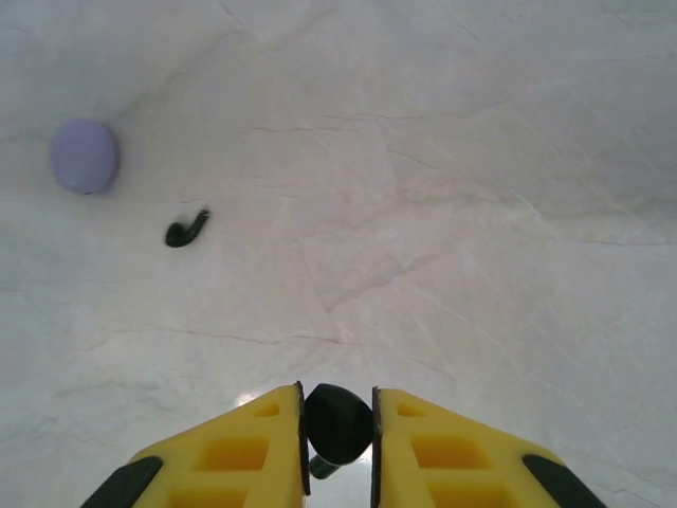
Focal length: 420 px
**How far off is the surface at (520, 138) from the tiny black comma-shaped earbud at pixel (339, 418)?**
About 15.5 cm

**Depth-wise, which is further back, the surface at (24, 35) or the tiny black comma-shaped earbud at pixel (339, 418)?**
The surface at (24, 35)

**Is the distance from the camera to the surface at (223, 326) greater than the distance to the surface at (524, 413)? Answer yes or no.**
Yes

